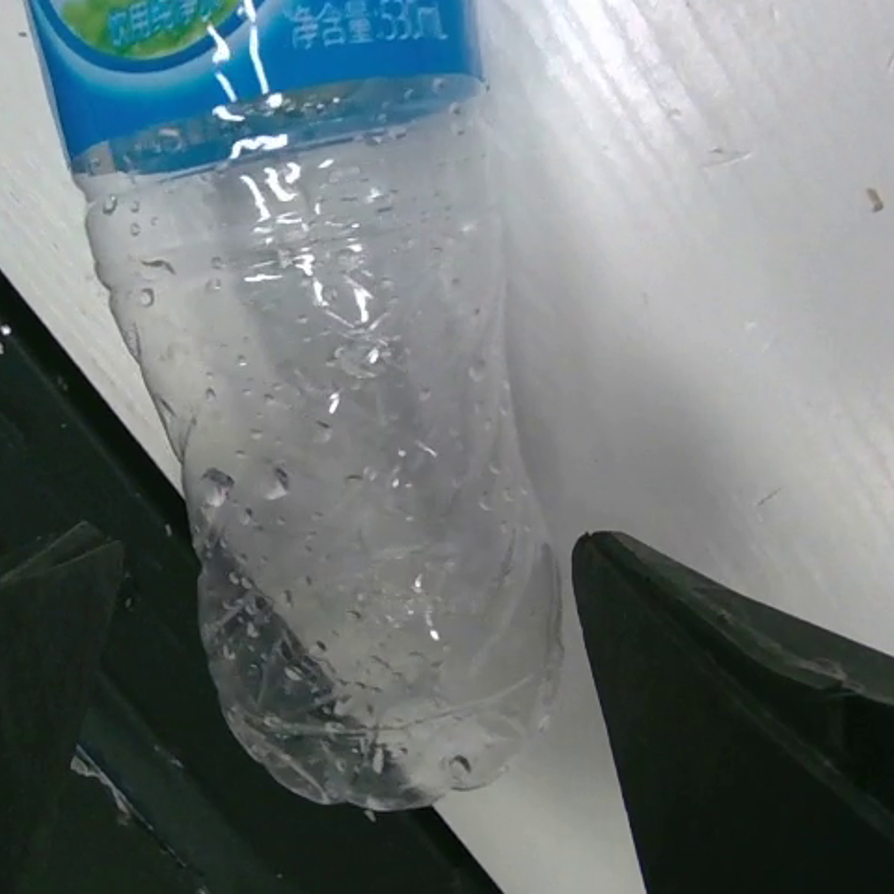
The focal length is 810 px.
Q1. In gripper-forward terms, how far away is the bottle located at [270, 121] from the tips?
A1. 0.4 in

